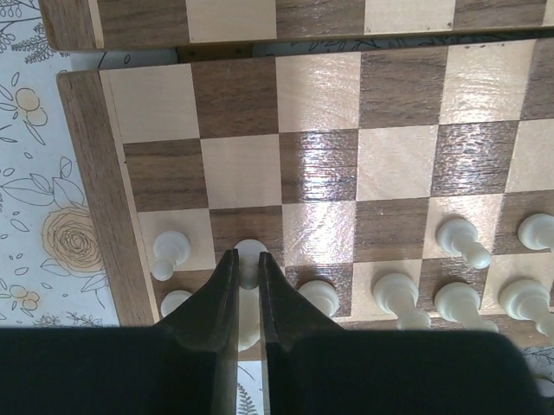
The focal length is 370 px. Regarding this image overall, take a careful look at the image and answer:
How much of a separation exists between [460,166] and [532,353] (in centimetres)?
14.8

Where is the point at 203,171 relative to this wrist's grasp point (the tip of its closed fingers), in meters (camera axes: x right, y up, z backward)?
(-0.019, 0.035, 0.000)

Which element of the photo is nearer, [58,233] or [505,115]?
[505,115]

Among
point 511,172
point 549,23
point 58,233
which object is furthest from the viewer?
point 58,233

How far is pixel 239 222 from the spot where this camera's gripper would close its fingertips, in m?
0.018

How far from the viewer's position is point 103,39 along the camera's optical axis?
12.9cm

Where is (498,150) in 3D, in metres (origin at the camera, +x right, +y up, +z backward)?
(0.087, 0.022, -0.151)

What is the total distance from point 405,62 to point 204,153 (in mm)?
82

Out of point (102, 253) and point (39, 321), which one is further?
point (39, 321)

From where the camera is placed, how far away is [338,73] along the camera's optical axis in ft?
0.449

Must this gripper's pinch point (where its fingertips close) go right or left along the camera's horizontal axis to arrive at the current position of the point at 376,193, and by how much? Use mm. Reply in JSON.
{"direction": "right", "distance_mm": 51}

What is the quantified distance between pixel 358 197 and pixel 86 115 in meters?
0.112

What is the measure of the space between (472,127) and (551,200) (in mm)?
50

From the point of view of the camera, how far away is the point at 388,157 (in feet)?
0.492

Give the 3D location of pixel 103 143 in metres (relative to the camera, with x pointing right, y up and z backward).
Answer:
(-0.068, 0.025, -0.142)

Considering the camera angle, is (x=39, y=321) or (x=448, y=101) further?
(x=39, y=321)

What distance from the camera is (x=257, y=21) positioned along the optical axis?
0.129m

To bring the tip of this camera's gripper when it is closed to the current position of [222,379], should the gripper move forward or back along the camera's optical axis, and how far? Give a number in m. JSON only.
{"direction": "back", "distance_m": 0.101}

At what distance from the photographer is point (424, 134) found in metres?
0.147

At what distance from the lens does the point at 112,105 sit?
0.451 feet

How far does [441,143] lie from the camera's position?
0.488ft

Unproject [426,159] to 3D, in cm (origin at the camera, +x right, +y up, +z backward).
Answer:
(5.9, 1.9, -15.1)

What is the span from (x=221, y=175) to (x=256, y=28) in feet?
0.184

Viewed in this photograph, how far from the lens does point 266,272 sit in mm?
114

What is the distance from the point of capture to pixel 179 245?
0.155 m

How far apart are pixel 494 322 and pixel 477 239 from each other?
55 mm

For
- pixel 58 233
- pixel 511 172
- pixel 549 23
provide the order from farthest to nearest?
pixel 58 233
pixel 511 172
pixel 549 23
